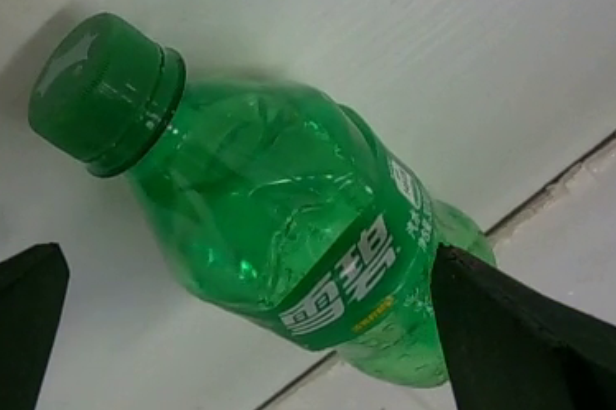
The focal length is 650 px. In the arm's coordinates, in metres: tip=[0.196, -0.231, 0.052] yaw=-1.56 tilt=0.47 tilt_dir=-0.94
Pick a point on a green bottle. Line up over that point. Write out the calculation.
Green bottle: at (289, 221)
Going straight down, the gripper lands at: (242, 257)
Offset right in the image ≈ 0.011 m
Offset up in the image ≈ 0.007 m
Image right, in the arm's axes = (cos(yaw), sin(yaw)) = (cos(-1.56), sin(-1.56)) = (0.011, -1.000)
Image up, in the arm's axes = (-sin(yaw), cos(yaw)) = (1.000, 0.011)
Move = offset right × image right + offset up × image up = 0.011 × (0.011, -1.000) + 0.007 × (1.000, 0.011) = (0.007, -0.011) m
Target = tip + move = (0.196, -0.231) + (0.007, -0.011) = (0.203, -0.242) m
Length of the move = √(0.007² + (-0.011)²) = 0.013 m
Lined up before moving (within 0.02 m)? 0.013 < 0.02, so yes
